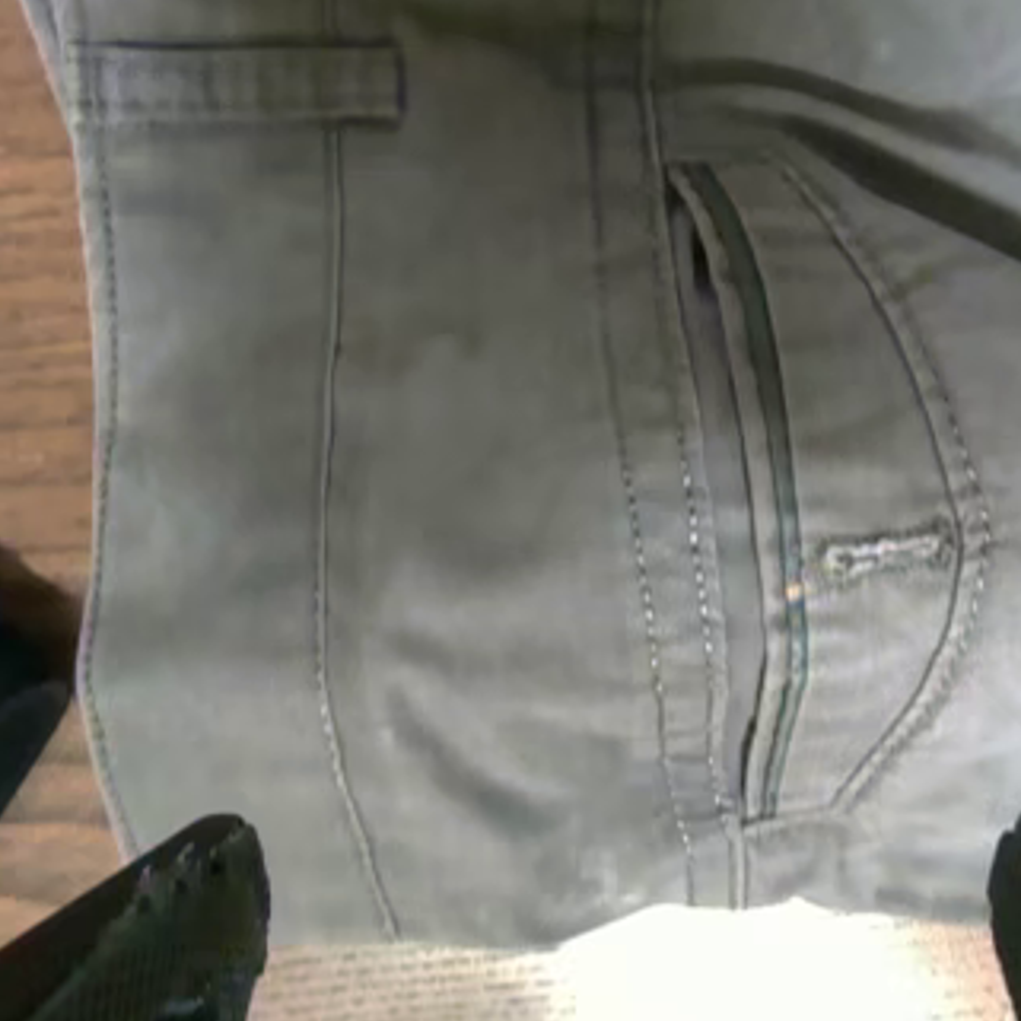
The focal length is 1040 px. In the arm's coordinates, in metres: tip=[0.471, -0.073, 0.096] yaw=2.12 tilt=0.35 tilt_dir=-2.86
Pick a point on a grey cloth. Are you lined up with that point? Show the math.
Grey cloth: at (869, 361)
Spot straight below the gripper: (594, 696)
Gap right in the image ~ 0.037 m
Gap up in the image ~ 0.048 m
Image right, in the arm's axes = (cos(yaw), sin(yaw)) = (cos(2.12), sin(2.12)) = (-0.522, 0.853)
Image up, in the arm's axes = (-sin(yaw), cos(yaw)) = (-0.853, -0.522)
Move = gap right * image right + gap up * image up = 0.037 * (-0.522, 0.853) + 0.048 * (-0.853, -0.522) = (-0.060, 0.007) m
Target = tip + move = (0.471, -0.073) + (-0.060, 0.007) = (0.411, -0.066) m
Length of the move = sqrt((-0.060)**2 + 0.007**2) = 0.060 m
Lined up (within 0.02 m)? 0.060 >= 0.02, so no
